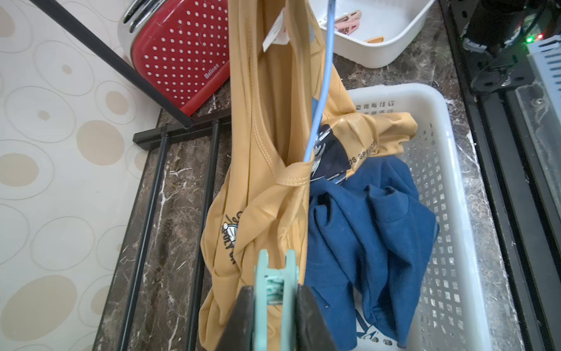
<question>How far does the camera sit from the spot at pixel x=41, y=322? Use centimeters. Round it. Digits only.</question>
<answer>40</answer>
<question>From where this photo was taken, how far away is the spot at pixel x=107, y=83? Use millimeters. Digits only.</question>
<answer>531</answer>
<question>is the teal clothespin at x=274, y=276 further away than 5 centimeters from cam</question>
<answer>yep</answer>
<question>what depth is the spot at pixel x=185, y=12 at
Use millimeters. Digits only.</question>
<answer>420</answer>
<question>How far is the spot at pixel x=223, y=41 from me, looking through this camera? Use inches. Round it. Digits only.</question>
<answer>20</answer>
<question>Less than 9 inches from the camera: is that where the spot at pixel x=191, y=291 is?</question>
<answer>nope</answer>
